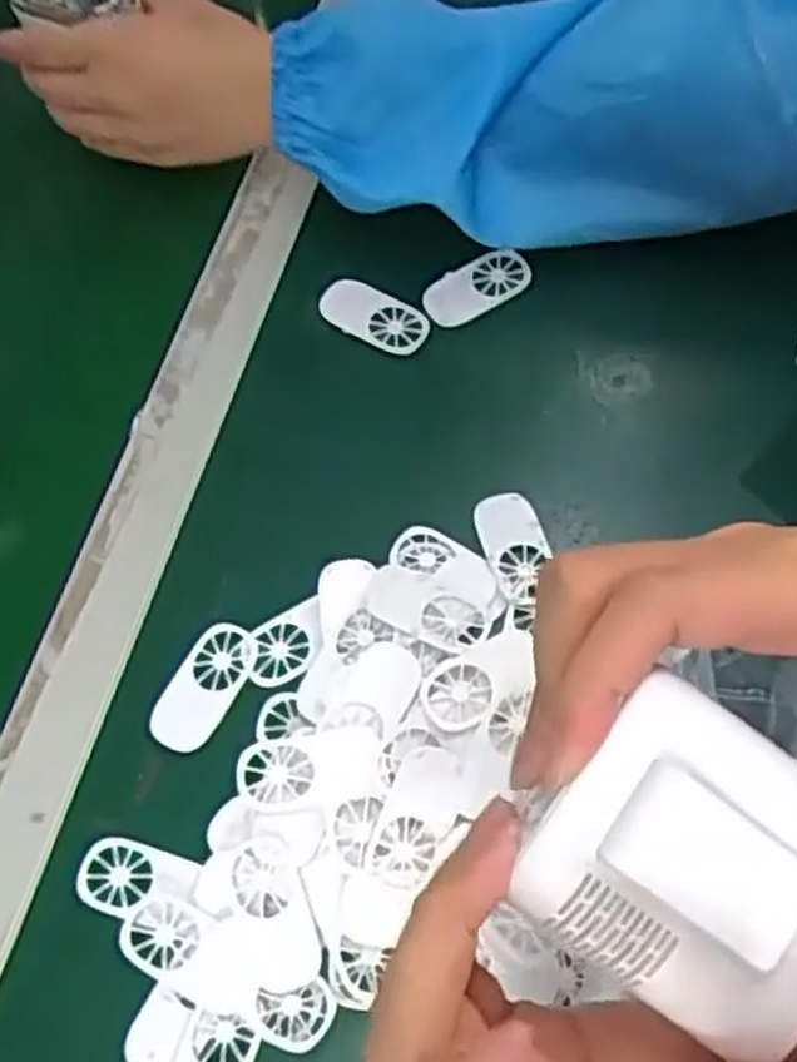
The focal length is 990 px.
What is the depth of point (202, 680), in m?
0.434
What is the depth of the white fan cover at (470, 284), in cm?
51.3
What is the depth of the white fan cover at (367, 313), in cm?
50.6
